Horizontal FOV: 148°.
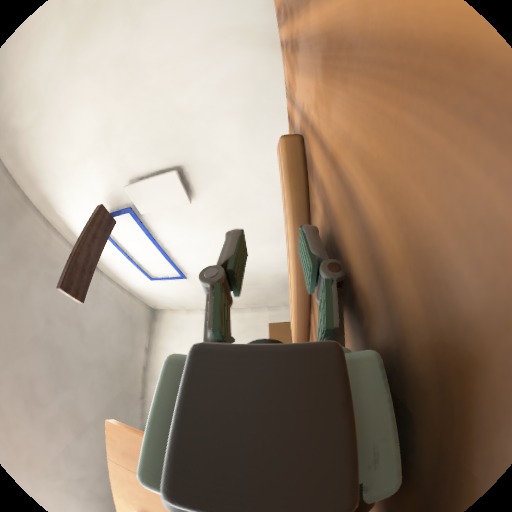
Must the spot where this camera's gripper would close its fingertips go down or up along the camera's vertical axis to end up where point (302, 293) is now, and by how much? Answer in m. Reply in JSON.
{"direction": "down", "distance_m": 0.043}

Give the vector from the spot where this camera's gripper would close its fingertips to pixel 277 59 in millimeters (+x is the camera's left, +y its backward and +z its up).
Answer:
(-69, -348, 736)

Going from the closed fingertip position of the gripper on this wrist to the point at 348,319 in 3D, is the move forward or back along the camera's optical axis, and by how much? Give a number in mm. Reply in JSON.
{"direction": "back", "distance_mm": 43}

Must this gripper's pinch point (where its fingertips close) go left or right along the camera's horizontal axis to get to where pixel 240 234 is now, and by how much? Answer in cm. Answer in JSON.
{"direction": "left", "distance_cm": 2.2}

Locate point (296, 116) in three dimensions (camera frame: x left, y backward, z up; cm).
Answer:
(-4.0, -16.0, 13.7)

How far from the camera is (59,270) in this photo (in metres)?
1.180

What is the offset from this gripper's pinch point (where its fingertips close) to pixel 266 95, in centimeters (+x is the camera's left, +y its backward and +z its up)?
(-3.1, -48.2, 64.4)

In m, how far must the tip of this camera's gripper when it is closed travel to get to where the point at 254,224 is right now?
1.149

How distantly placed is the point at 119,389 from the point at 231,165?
261.5cm

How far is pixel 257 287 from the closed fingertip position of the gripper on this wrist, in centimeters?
193.5

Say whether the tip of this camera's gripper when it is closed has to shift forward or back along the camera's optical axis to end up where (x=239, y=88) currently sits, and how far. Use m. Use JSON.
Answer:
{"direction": "forward", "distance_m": 0.454}

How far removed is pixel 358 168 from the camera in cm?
6.4

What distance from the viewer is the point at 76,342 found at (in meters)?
1.226

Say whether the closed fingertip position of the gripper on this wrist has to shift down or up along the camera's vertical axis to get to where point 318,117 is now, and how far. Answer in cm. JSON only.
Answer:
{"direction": "up", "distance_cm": 8.2}

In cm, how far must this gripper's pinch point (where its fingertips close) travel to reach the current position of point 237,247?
2.6

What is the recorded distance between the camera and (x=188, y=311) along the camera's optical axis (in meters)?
2.632

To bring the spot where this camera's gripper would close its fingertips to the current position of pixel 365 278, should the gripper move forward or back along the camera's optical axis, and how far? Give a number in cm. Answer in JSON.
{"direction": "back", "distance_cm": 6.5}

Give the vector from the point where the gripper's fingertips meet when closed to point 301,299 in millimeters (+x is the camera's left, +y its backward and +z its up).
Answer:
(-38, -73, -50)

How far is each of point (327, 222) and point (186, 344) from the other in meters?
2.719

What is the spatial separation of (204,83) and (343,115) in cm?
83.2
